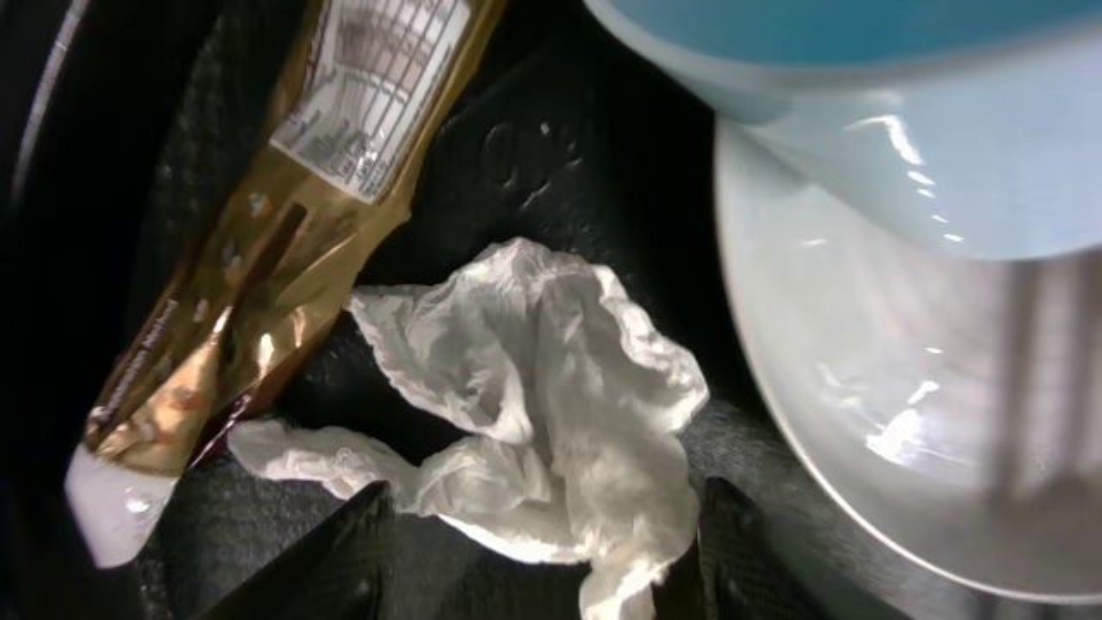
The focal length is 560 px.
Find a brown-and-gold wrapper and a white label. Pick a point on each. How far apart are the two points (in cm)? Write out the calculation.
Brown-and-gold wrapper: at (247, 309), depth ≈ 8.1 cm
White label: at (346, 135), depth ≈ 7.6 cm
Difference in the image plane ≈ 2.9 cm
Depth difference = 8.1 - 7.6 = 0.5 cm
Straight-line distance = sqrt(difference in the image plane^2 + depth difference^2) = sqrt(2.9^2 + 0.5^2) = 2.9 cm
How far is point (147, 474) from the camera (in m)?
0.088
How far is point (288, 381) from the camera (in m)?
0.100
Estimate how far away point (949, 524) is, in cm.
12.8
